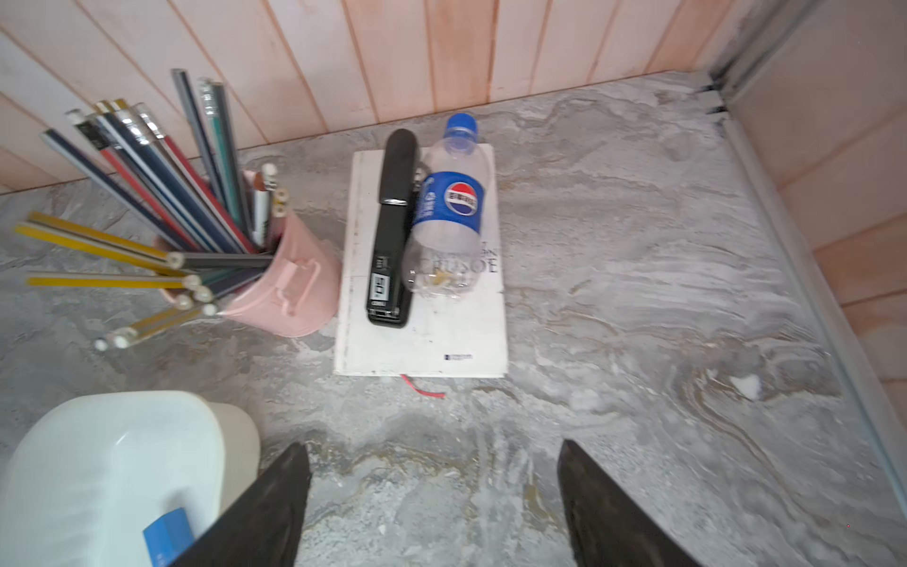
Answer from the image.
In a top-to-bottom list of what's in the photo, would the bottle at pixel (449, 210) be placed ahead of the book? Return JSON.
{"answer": "yes"}

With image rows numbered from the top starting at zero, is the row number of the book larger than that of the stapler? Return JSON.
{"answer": "yes"}

